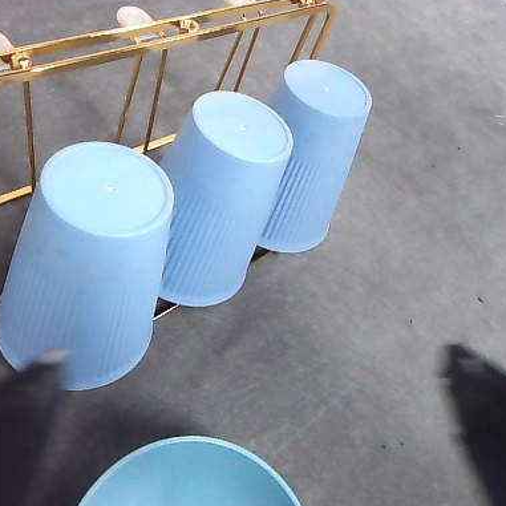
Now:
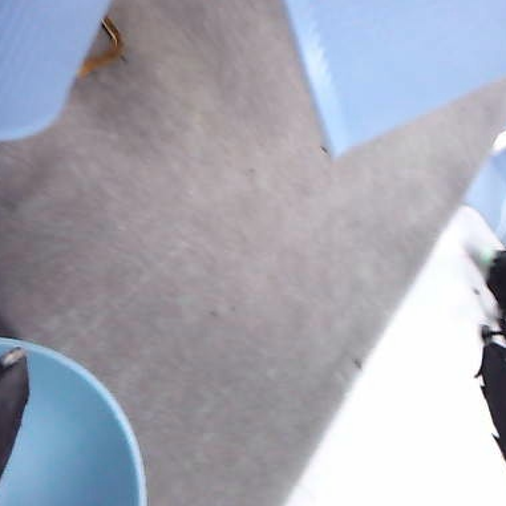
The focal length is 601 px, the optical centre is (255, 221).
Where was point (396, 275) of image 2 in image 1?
out of view
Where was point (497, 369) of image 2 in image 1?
on the gripper
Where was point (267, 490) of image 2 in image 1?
out of view
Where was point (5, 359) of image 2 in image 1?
on the gripper
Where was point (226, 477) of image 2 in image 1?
out of view
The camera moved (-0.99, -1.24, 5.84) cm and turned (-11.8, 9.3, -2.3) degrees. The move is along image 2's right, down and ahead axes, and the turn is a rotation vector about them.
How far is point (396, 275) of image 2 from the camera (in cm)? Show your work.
Same point in image 1: out of view, so can't triangulate
Estimated depth ≈ 43.8 cm
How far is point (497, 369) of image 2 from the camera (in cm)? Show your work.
Same point in image 1: it moves with the camera, so can't triangulate
Estimated depth ≈ 11.3 cm
